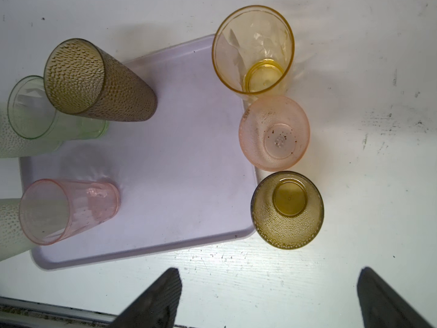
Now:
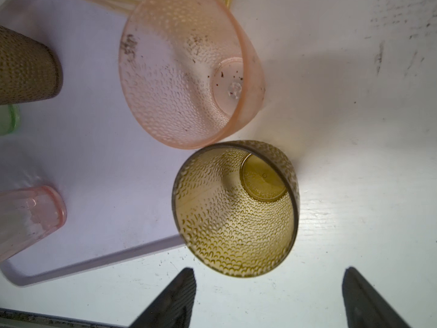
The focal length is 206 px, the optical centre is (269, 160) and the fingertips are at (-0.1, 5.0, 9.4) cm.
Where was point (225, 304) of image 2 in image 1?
[239, 298]
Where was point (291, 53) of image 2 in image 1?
[316, 128]
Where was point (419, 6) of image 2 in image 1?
[386, 120]
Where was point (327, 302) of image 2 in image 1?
[320, 298]
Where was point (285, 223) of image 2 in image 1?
[307, 226]
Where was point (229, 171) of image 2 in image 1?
[268, 192]
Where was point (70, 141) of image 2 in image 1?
[143, 153]
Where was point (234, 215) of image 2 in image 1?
[270, 220]
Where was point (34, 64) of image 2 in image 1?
[141, 98]
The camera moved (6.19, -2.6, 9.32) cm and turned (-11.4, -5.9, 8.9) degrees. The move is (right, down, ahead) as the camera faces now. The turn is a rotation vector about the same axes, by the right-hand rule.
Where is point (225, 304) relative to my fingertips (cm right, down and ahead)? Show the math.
Same point in image 1: (239, 298)
Lens distortion: small
Corrected for the turn = (239, 298) rotated by (11.4, 5.9, -8.9) degrees = (279, 246)
Shift in y = 246 - 304 = -58 px
Pixels from centre = 246 - 160 = 86 px
Depth = (focal length * move down - pixels from centre * move ahead) / shift = (206 * (-2.6) - 86 * 9.32) / (-58) = (-535.6 - 801.52) / (-58) = -1337.12 / (-58) = 23.1 cm
Right of the camera ≈ -5.0 cm
Down from the camera ≈ 15.2 cm
From the fingertips = (right, down, depth) - fingertips = (-5.0, 15.2, 23.1) - (-0.1, 5.0, 9.4) = (-4.9, 10.2, 13.7) cm
Between the fingers? no
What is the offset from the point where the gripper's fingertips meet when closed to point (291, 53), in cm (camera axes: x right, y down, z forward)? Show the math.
Same point in image 1: (316, 128)
Lens distortion: small
Corrected for the turn = (316, 128) rotated by (11.4, 5.9, -8.9) degrees = (333, 73)
Shift in x = 333 - 291 = 42 px
Pixels from centre = 333 - 269 = 64 px
Depth = (focal length * move right - pixels from centre * move ahead) / shift = (206 * 6.19 - 64 * 9.32) / 42 = (1275.14 - 596.48) / 42 = 678.66 / 42 = 16.2 cm
Right of the camera ≈ 1.7 cm
Down from the camera ≈ -8.0 cm
From the fingertips = (right, down, depth) - fingertips = (1.7, -8.0, 16.2) - (-0.1, 5.0, 9.4) = (1.8, -13.0, 6.8) cm
Between the fingers? no
